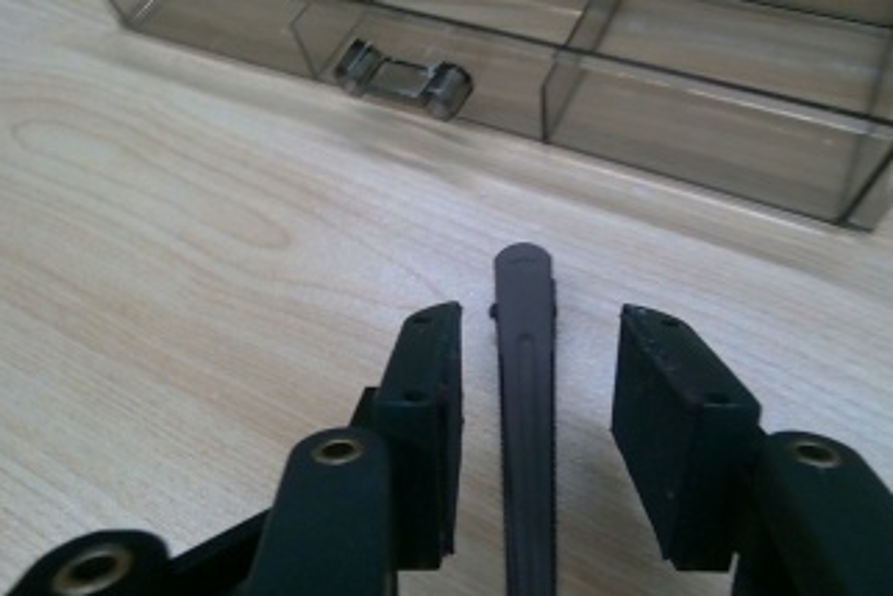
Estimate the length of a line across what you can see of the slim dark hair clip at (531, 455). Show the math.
Physical size ≈ 1.0 cm
Opposite edges: (500, 455), (553, 455)
Apparent size = 553 - 500 = 53 px
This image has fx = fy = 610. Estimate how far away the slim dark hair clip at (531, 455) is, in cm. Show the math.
Distance = focal length × physical size / apparent size = 610 × 1.0 / 53 = 11.5 cm
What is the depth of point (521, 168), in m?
0.154
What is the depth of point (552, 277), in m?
0.133
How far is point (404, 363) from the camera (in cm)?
8.1
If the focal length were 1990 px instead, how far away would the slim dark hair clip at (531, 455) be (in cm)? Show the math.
Distance = focal length × physical size / apparent size = 1990 × 1.0 / 53 = 37.5 cm
